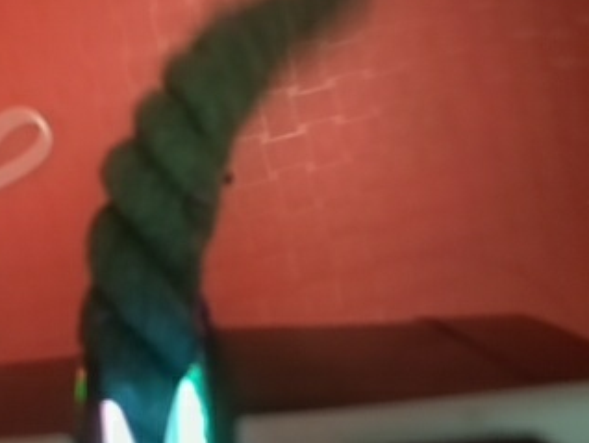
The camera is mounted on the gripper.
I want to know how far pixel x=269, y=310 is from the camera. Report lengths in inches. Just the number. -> 5.4
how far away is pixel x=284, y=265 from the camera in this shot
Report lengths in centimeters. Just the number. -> 13.6
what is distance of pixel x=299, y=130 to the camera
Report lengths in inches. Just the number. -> 5.3
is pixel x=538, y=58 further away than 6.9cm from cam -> Yes.
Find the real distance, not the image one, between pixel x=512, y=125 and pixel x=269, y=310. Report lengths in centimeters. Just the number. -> 6.7
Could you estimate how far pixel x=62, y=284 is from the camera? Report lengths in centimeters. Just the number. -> 12.7
